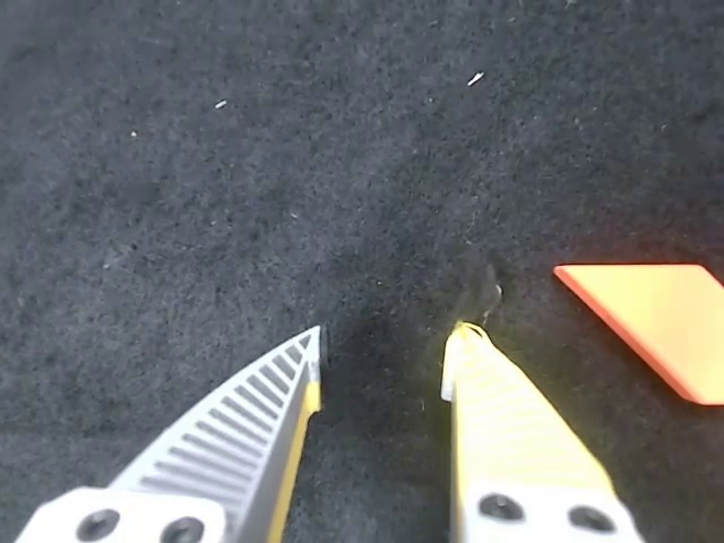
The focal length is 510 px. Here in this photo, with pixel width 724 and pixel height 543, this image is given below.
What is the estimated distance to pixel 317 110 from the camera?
0.439 feet

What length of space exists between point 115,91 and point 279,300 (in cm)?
6.9

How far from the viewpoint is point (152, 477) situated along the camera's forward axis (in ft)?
0.274

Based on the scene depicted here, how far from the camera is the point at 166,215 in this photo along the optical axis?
0.135 m

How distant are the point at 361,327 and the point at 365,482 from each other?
0.041 metres

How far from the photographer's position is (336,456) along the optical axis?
136 mm

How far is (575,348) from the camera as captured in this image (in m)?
0.134

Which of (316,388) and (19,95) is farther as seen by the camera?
(19,95)

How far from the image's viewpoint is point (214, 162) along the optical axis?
0.442 ft

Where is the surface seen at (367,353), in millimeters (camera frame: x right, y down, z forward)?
(5, 23, 135)

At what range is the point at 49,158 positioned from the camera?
0.444 feet

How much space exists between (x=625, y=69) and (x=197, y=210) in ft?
0.381

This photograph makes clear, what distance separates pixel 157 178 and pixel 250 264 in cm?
3.3

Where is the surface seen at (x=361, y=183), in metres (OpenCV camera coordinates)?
(0.003, -0.021, 0.134)

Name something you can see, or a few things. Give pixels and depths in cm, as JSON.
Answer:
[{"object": "orange parallelogram", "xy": [662, 322], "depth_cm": 13.0}]

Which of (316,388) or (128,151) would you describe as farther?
(128,151)

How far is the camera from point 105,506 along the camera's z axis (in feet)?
0.243
